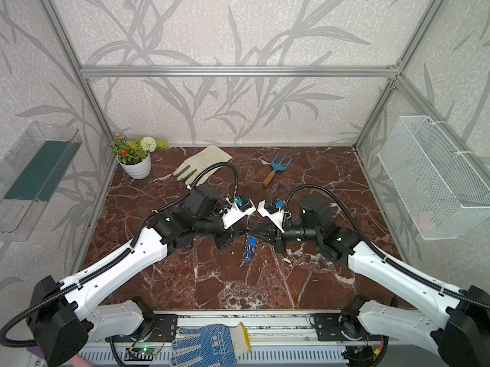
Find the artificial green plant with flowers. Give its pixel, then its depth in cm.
(132, 150), 99.7 cm
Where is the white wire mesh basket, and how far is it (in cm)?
(446, 196), 64.0 cm
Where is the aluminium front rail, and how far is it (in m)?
(277, 340), 0.741 m
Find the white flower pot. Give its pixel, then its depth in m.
(140, 170), 1.059 m
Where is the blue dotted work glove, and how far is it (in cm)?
(222, 341), 72.5 cm
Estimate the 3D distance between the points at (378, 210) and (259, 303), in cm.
60.8
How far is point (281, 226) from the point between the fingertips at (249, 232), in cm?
11.6
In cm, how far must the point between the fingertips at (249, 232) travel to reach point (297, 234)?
13.9
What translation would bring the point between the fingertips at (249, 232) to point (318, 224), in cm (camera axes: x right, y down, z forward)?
15.2, -4.9, -12.3
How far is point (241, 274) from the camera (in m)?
0.86
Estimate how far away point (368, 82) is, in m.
1.03
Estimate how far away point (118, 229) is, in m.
0.96
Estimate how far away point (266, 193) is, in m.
1.06
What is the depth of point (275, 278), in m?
0.85
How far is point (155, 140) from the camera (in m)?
1.05
